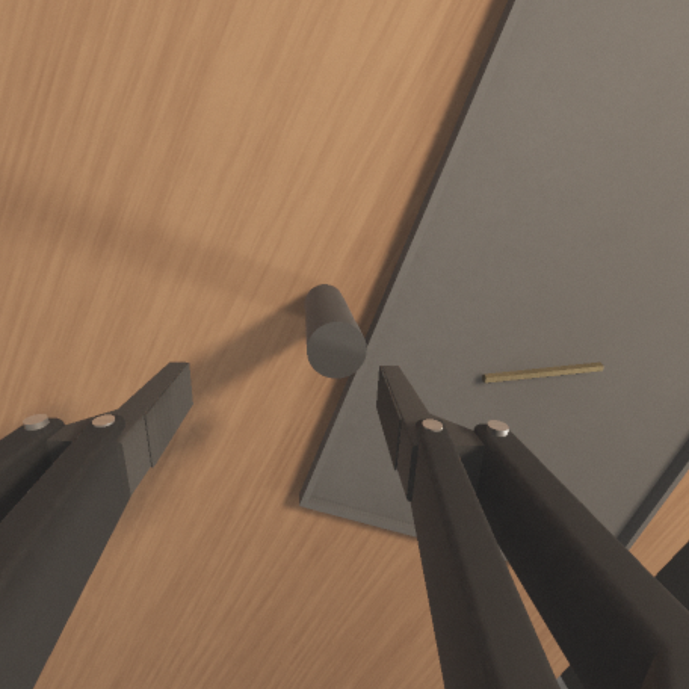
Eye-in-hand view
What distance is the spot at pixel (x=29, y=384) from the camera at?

190 millimeters.

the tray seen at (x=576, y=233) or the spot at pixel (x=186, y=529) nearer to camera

The tray seen at (x=576, y=233).

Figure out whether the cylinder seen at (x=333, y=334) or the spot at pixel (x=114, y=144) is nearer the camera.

The cylinder seen at (x=333, y=334).

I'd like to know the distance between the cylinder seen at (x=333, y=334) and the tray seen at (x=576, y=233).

145 millimeters.

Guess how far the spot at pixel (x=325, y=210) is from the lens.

179 millimeters.

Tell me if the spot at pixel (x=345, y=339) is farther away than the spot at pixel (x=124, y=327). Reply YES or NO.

NO.

